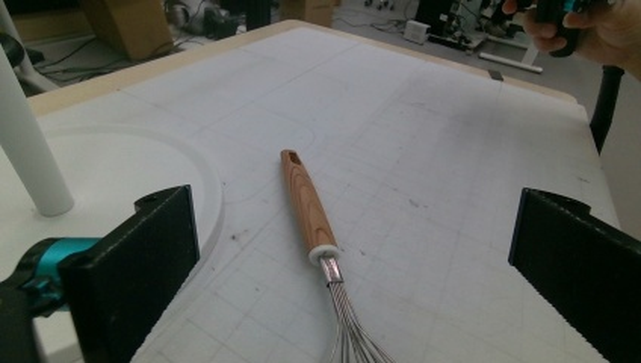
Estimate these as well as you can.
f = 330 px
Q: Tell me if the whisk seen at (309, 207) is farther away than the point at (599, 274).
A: yes
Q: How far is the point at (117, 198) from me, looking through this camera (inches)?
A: I'd estimate 8.9 in.
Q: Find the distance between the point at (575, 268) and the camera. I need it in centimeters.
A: Roughly 6.9 cm.
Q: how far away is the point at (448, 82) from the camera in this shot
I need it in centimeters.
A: The depth is 50.3 cm.
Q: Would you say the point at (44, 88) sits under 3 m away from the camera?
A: yes
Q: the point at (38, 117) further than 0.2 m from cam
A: yes
